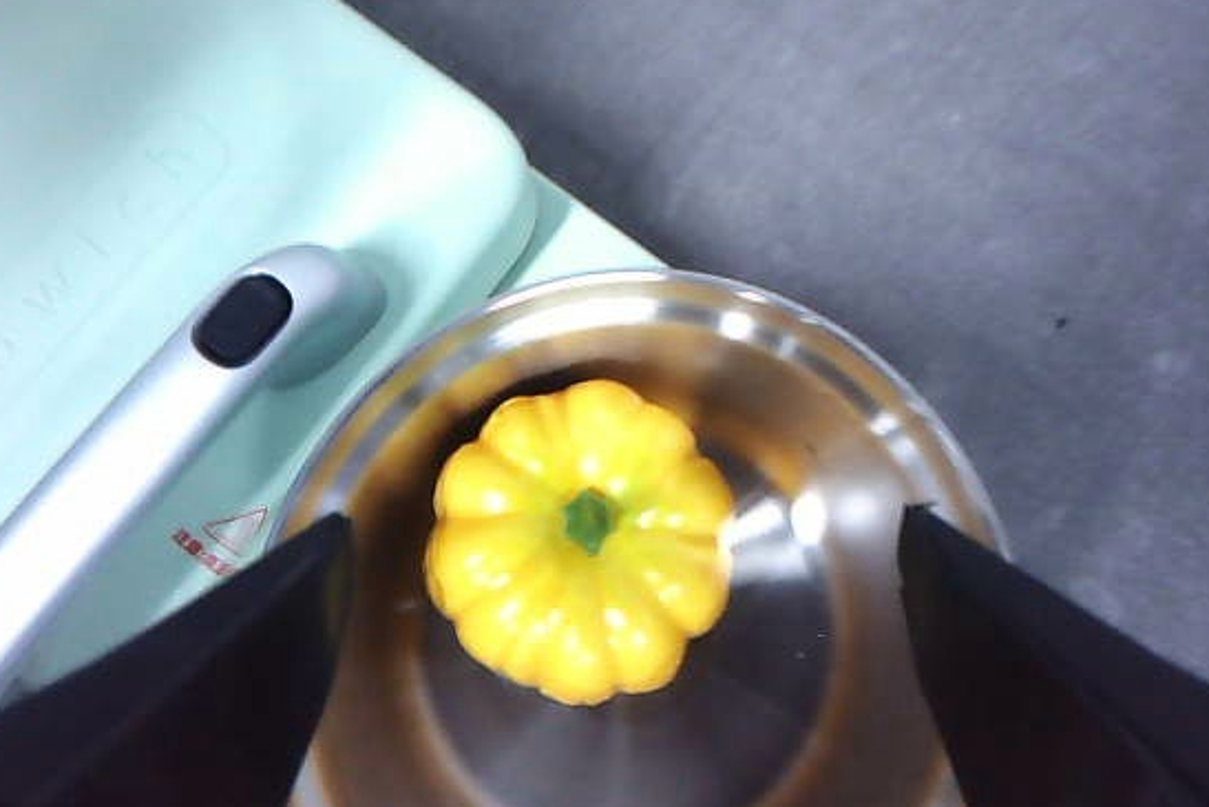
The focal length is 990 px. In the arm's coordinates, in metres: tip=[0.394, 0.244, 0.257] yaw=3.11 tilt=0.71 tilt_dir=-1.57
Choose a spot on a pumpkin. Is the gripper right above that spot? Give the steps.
Pumpkin: at (580, 536)
Where the gripper would land: (634, 599)
Offset right in the picture ≈ -0.012 m
Offset up in the picture ≈ 0.014 m
Picture right, in the arm's axes = (cos(yaw), sin(yaw)) = (cos(3.11), sin(3.11)) = (-1.000, 0.032)
Picture up, in the arm's axes = (-sin(yaw), cos(yaw)) = (-0.032, -1.000)
Move = offset right × picture right + offset up × picture up = -0.012 × (-1.000, 0.032) + 0.014 × (-0.032, -1.000) = (0.012, -0.014) m
Target = tip + move = (0.394, 0.244) + (0.012, -0.014) = (0.406, 0.230) m
Distance to move = √(0.012² + (-0.014)²) = 0.018 m
Lined up (within 0.02 m)? 0.018 < 0.02, so yes
